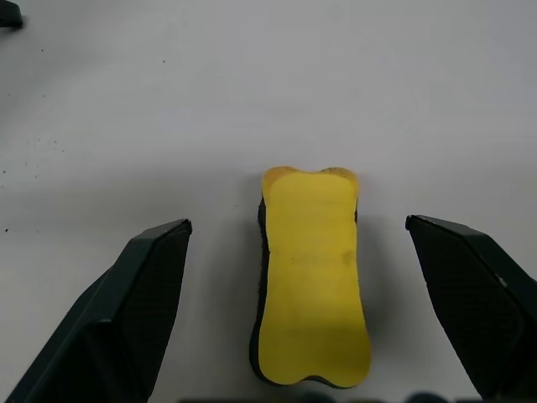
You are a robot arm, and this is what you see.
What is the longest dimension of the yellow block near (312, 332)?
~64 mm
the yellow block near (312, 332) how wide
~27 mm
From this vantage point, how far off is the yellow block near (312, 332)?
~91 mm
